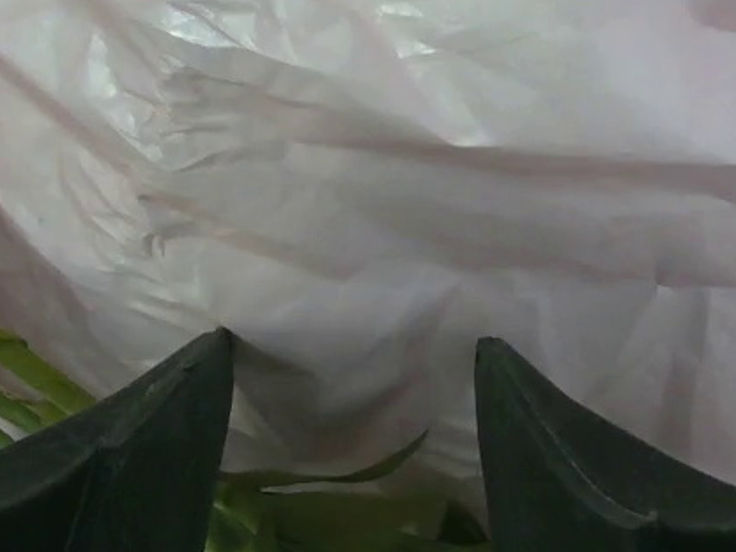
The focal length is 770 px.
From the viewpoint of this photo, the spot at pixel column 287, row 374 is 16 cm away.
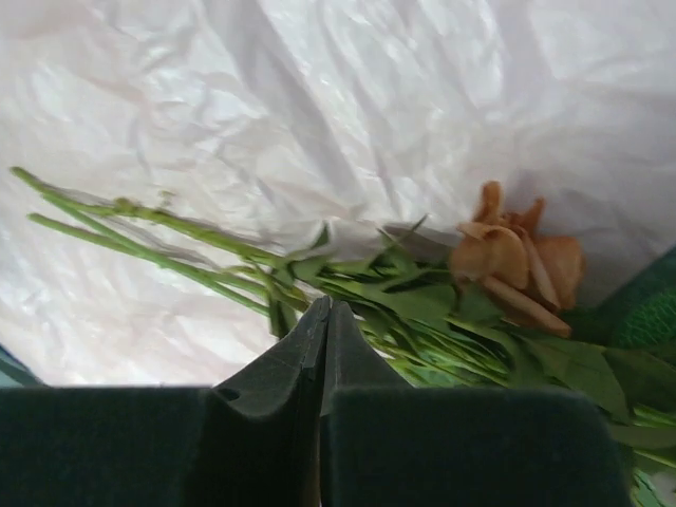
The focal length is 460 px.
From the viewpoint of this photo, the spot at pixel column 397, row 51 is 16 cm away.
